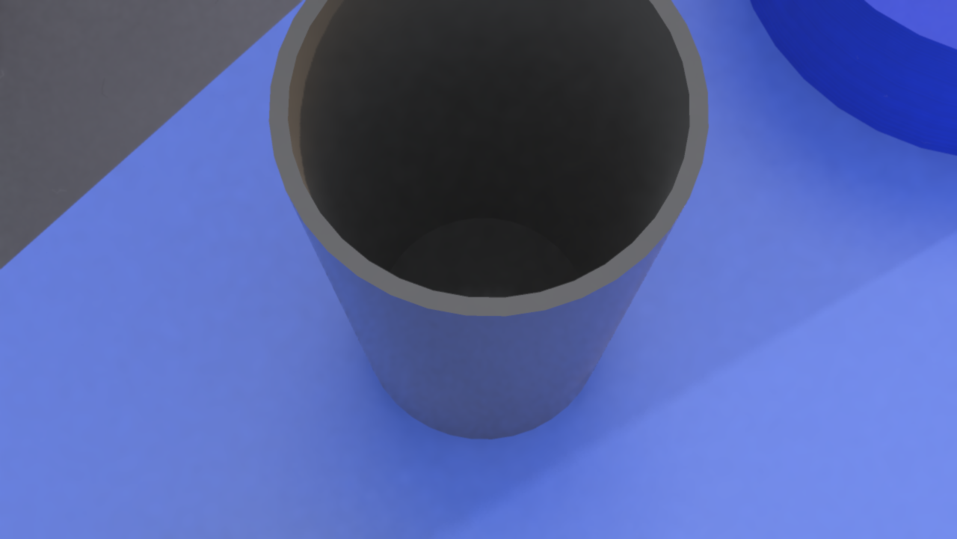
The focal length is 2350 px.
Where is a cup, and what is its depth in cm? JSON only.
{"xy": [487, 186], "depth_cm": 46.9}
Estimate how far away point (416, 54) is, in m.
0.415
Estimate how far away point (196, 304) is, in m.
0.480
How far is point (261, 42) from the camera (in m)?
0.499
